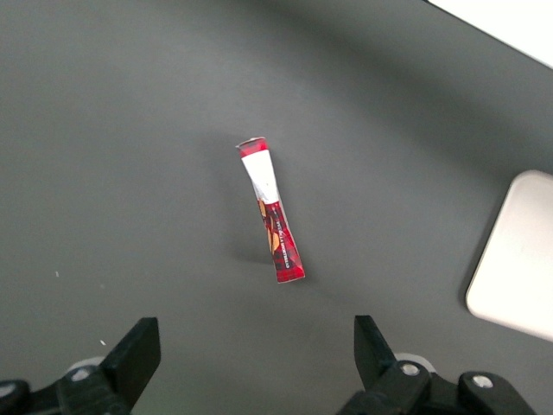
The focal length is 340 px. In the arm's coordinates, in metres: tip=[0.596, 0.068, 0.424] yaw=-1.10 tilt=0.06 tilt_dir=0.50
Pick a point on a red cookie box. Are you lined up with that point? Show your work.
Red cookie box: pixel (272, 212)
Where the gripper would land: (270, 223)
Offset right in the picture: about 0.005 m
Offset up in the picture: about 0.018 m
Picture right, in the arm's axes = (cos(yaw), sin(yaw)) = (cos(-1.10), sin(-1.10)) = (0.454, -0.891)
Picture up, in the arm's axes = (-sin(yaw), cos(yaw)) = (0.891, 0.454)
Move = offset right * picture right + offset up * picture up = 0.005 * (0.454, -0.891) + 0.018 * (0.891, 0.454) = (0.018, 0.004) m
Goal = tip + move = (0.596, 0.068) + (0.018, 0.004) = (0.614, 0.072) m
Distance to move = sqrt(0.018^2 + 0.004^2) = 0.018 m
Lined up (within 0.02 m)? 0.018 < 0.02, so yes
